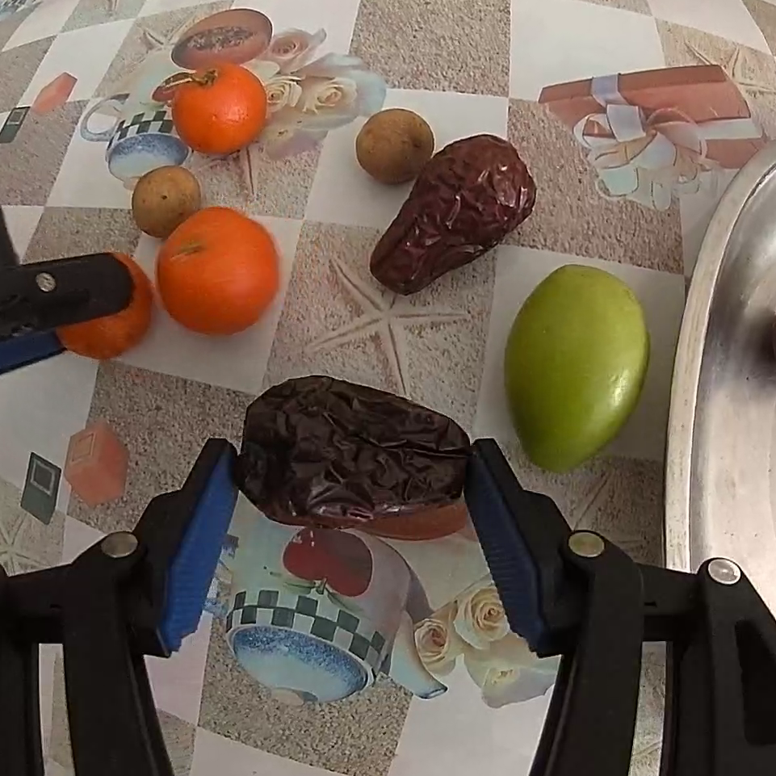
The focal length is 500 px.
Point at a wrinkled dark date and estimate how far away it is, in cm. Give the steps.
Position in the image: (471, 195)
Endpoints: (416, 180), (480, 254)
Size in the image = √((480 − 416)² + (254 − 180)²) = 98 px
Real size ≈ 2.7 cm
Distance = focal length × real size / size in the image = 500 × 2.7 / 98 = 13.8 cm
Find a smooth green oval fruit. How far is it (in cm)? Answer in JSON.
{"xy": [580, 337], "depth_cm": 10.9}
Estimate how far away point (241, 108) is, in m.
0.160
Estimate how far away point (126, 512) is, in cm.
14.9
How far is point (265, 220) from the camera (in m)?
0.170
